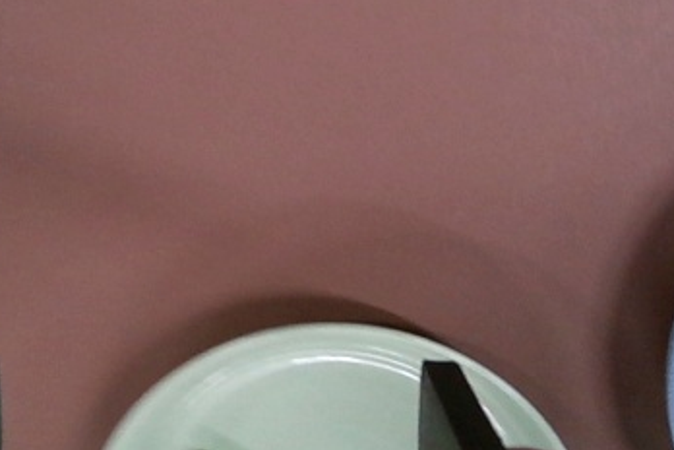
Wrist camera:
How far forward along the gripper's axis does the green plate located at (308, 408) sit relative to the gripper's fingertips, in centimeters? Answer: 13.7 cm
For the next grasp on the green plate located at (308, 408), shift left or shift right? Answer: right
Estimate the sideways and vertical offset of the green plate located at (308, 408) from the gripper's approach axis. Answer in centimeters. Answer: right by 3.2 cm, down by 6.8 cm
